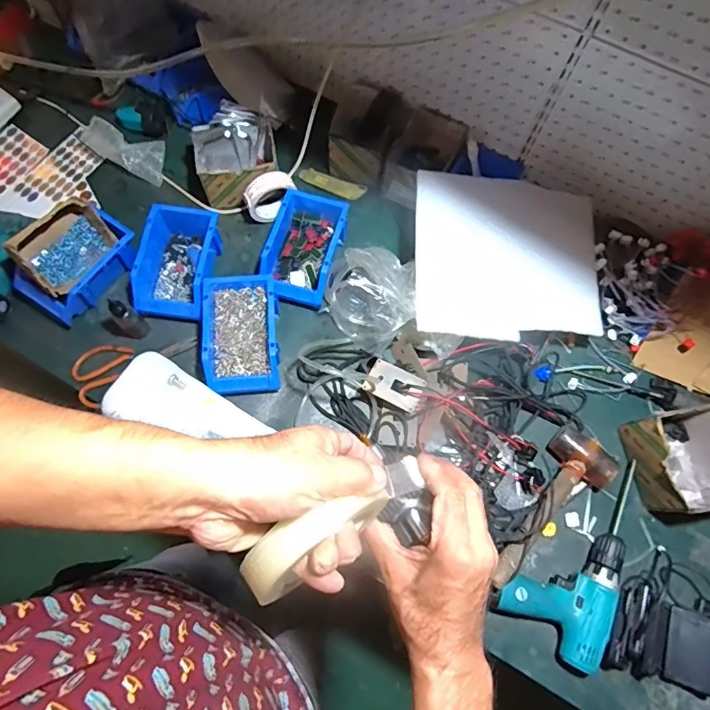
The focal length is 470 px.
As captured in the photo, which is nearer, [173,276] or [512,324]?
[512,324]

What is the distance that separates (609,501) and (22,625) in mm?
759

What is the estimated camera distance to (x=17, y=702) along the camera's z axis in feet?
0.693

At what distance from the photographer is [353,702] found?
1.228 meters

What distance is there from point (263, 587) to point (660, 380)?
77.7cm

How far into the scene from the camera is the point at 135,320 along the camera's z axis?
2.533ft

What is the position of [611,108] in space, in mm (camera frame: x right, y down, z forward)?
(384, -367, 708)

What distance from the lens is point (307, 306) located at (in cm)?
80.1

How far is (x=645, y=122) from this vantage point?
2.293 ft

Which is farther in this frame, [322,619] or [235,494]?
[322,619]

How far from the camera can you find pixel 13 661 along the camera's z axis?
236 mm

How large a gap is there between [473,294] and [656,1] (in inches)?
16.29

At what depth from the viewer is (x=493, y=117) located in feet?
2.685

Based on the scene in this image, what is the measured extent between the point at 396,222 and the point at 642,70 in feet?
1.413

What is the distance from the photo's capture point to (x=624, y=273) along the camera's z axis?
788 mm

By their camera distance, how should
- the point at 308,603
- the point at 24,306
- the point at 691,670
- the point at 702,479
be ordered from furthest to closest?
the point at 308,603 → the point at 24,306 → the point at 702,479 → the point at 691,670

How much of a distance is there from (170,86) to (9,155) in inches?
13.42

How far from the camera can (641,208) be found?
0.801 m

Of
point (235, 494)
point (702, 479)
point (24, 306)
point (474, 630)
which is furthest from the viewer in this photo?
point (24, 306)

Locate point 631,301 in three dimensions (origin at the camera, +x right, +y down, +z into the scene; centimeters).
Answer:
(46.7, -9.1, 80.1)

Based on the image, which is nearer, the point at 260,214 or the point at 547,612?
the point at 547,612

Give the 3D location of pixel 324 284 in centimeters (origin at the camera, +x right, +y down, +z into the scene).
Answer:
(-5.2, -11.9, 78.9)

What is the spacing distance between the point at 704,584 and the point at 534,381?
14.68 inches
